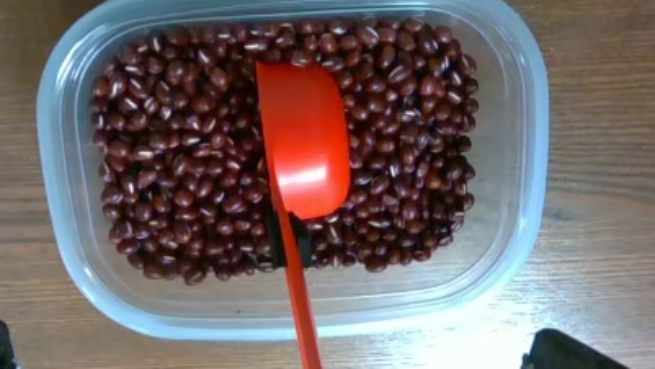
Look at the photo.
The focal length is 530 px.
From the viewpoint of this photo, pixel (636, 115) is 25 centimeters away.
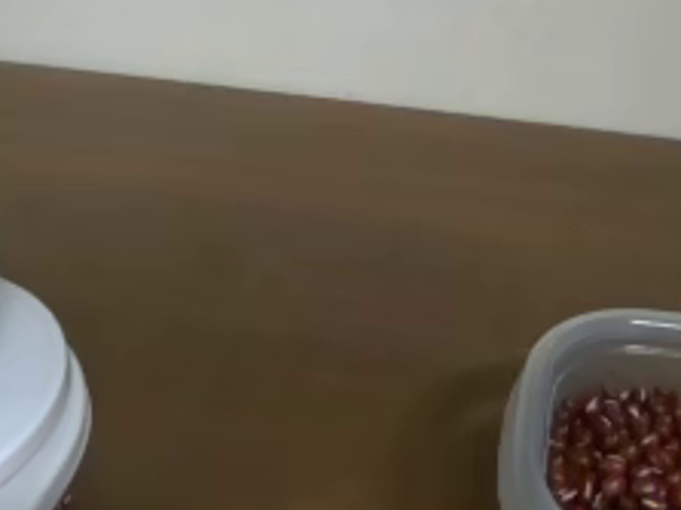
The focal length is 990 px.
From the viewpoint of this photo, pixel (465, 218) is 51 centimeters away.
